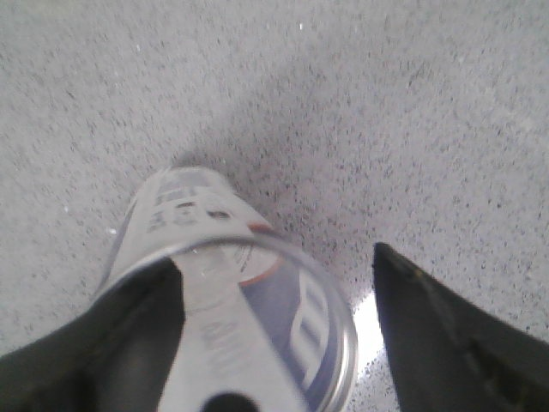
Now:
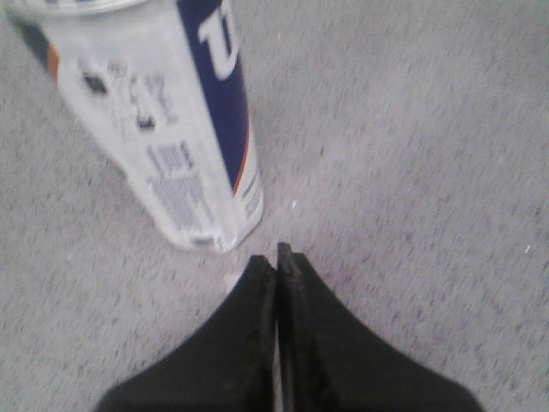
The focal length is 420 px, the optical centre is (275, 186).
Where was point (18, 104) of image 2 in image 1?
out of view
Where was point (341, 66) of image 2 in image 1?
[336, 86]
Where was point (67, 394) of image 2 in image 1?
out of view
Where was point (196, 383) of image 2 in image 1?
on the gripper
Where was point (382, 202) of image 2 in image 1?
hidden
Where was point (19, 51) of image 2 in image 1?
out of view
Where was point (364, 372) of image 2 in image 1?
on the gripper
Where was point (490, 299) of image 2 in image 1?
hidden
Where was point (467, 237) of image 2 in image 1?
hidden
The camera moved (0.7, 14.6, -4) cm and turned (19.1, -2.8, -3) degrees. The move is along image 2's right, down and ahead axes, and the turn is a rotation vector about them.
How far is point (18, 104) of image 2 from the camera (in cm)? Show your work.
In image 1: out of view, so can't triangulate
Depth ≈ 38.3 cm
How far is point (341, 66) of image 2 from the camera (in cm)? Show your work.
In image 1: (336, 86)
Lens distortion: small
Corrected for the turn = (336, 86) rotated by (-19.1, 2.8, 3) degrees = (357, 232)
Parallax in y = 232 - 66 = 166 px
Pixels from centre = 232 - 186 = 46 px
Depth = (focal length × move down - pixels from centre × move ahead) / parallax = (420 × 14.6 - 46 × (-4)) / 166 = (6132 - (-184)) / 166 = 6316 / 166 = 38.0 cm
